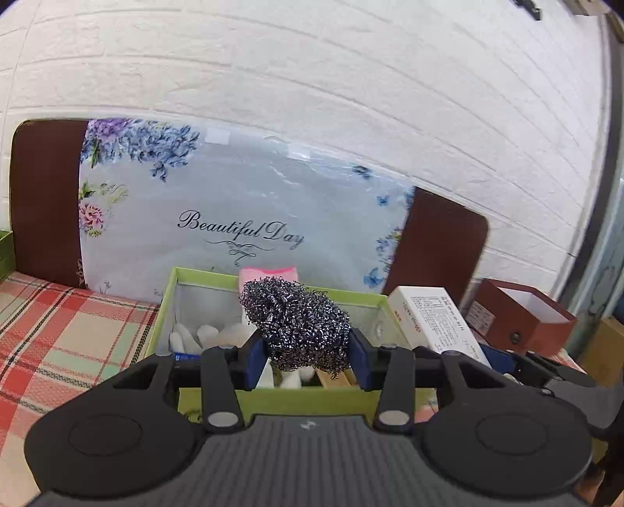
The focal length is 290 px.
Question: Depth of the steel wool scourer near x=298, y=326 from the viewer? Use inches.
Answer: 5.2 in.

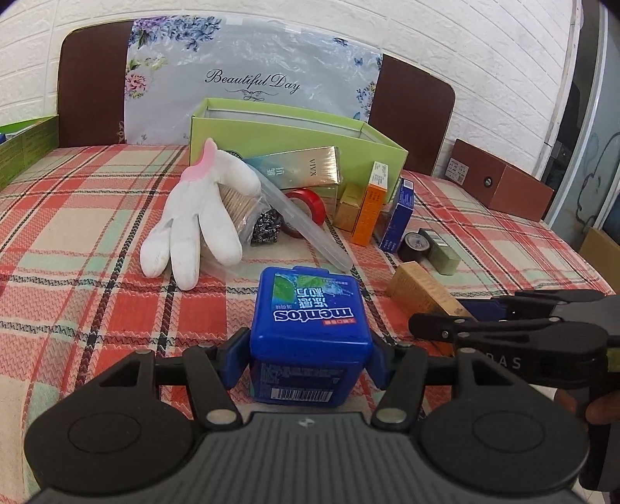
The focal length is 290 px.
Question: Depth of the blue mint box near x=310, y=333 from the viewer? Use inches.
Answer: 4.5 in.

